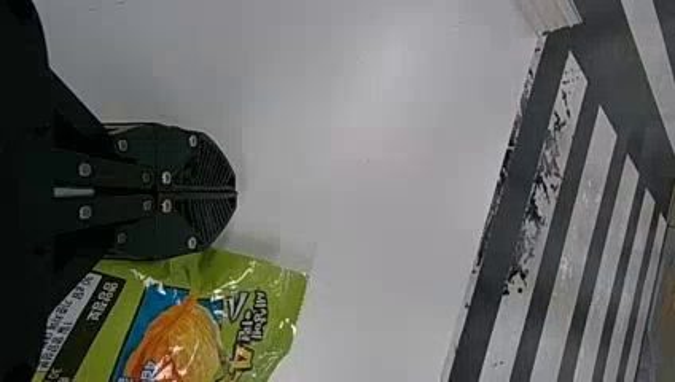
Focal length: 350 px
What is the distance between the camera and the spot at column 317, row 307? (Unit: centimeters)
That's 26.3 cm.

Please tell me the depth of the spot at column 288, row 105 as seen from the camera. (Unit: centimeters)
Close to 23.3 cm.

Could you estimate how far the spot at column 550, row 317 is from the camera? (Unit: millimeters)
I'd say 2514 mm.

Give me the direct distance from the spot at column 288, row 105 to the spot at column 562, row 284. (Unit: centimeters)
My estimate is 302.3 cm.

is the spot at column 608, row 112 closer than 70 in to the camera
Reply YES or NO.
NO

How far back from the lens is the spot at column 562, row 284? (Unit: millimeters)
Roughly 2605 mm.

